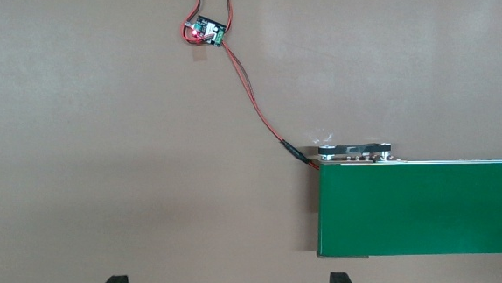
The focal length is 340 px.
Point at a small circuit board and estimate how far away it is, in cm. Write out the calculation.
Pixel: (206, 29)
Edge pixels: (192, 24), (222, 36)
Size in pixels = √((222 − 192)² + (36 − 24)²) = 32 px
Real size ≈ 5.2 cm
Distance = focal length × real size ÷ size in pixels = 340 × 5.2 ÷ 32 = 55.2 cm
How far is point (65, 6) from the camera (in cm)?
54.4
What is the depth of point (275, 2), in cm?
54.6
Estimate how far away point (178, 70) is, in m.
0.561
